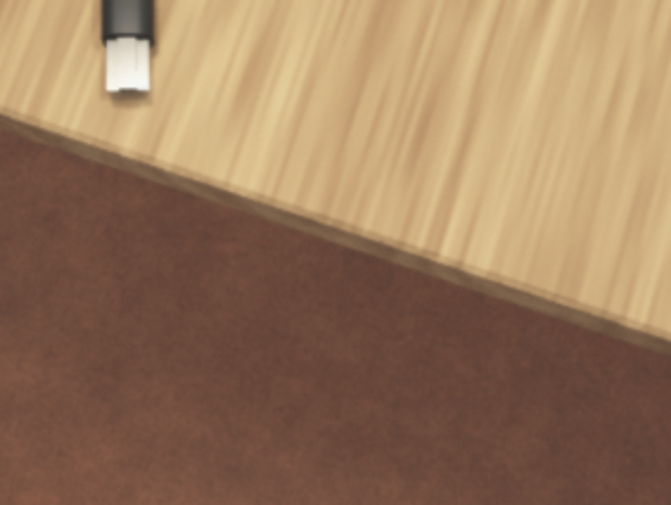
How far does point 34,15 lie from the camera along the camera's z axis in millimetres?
293

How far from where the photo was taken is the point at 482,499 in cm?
119.8

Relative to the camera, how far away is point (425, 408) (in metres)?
1.204

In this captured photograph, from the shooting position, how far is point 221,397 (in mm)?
1180

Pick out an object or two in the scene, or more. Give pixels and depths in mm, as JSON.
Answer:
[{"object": "plug", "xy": [126, 5], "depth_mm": 282}]

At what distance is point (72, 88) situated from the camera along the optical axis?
292 mm

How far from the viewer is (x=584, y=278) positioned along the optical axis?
30.1 cm
